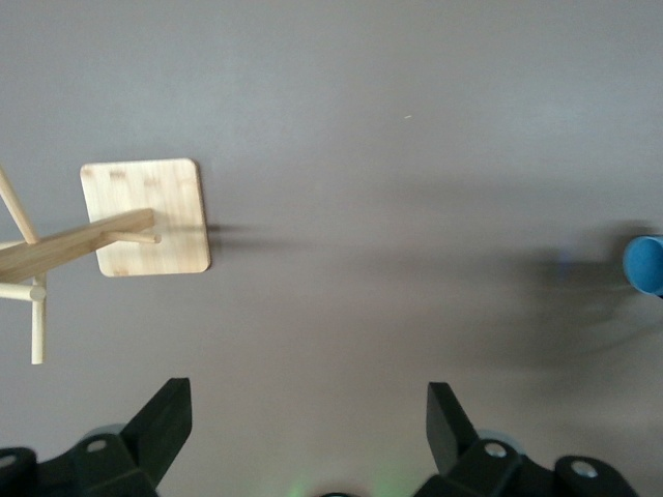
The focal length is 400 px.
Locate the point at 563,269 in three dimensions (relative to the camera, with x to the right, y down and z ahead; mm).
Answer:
(334, 25, 583)

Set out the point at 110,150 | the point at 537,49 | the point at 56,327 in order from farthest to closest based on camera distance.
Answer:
the point at 56,327
the point at 110,150
the point at 537,49

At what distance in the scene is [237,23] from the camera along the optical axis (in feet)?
1.662

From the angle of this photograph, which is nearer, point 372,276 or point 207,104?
point 207,104

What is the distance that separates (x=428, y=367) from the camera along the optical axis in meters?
0.625

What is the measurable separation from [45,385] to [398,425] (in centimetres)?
57.7

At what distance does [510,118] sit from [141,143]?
49.9cm

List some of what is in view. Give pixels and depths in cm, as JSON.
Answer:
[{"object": "wooden rack", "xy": [146, 218], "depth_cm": 54.0}, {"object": "cup", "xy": [643, 264], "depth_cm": 55.1}]

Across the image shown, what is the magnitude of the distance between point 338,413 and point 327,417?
1.9 centimetres

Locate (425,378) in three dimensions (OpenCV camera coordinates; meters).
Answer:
(0.142, 0.198, 0.630)

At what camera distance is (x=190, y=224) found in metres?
0.564

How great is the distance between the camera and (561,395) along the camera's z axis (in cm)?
63.5

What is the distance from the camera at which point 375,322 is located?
60.7 cm

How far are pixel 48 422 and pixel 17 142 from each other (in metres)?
0.451

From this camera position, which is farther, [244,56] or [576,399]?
[576,399]

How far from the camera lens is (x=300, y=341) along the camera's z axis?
2.025 ft

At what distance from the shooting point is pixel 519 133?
1.758 feet

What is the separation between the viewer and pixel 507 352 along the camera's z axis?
0.617 m
